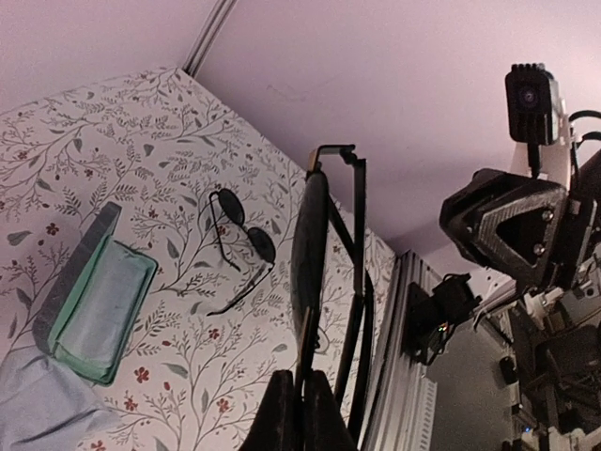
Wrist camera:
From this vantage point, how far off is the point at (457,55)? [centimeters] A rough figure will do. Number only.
53
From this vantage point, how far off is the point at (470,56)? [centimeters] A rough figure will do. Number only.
53
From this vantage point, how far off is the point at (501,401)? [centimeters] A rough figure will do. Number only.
63
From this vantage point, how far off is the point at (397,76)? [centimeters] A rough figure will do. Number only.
60
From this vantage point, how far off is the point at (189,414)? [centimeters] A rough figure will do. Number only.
28
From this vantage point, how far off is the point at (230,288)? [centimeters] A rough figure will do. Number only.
42
